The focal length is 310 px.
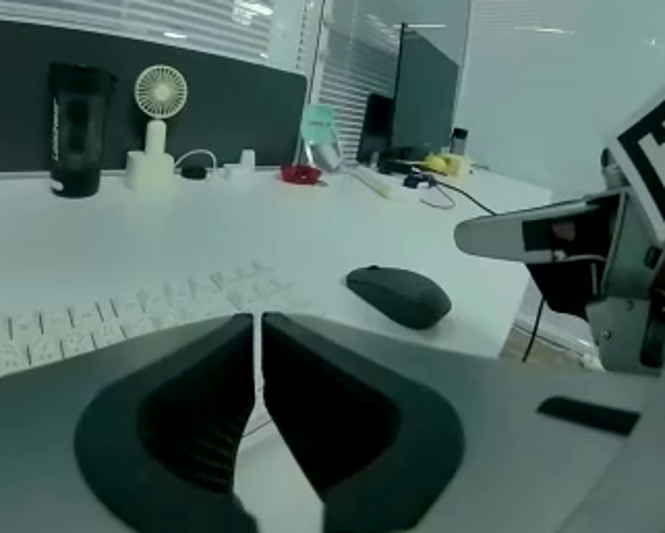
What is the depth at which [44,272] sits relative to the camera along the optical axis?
0.213 meters

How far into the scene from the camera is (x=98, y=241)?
0.932ft

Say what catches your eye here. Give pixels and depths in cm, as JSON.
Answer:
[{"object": "mouse", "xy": [398, 297], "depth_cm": 31.0}]

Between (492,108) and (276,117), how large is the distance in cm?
146.7

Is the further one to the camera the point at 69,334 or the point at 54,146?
the point at 54,146

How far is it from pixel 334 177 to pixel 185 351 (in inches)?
30.82

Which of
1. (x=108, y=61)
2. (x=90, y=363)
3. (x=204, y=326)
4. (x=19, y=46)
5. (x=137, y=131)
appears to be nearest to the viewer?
(x=90, y=363)

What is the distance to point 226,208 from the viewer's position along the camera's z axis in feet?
1.525

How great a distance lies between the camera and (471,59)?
1.530 m

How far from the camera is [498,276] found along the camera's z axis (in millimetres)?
453

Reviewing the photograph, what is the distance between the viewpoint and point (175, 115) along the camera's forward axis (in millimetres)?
471

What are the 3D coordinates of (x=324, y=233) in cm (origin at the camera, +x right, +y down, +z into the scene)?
(-1.1, -4.8, 47.0)

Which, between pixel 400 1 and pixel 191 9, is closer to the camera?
pixel 191 9

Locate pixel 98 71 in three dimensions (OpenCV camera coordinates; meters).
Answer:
(-0.306, -0.244, 0.280)

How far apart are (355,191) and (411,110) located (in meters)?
0.411

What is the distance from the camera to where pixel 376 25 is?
842 mm

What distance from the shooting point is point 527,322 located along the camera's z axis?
71.56 inches

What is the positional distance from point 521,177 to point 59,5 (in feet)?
6.551
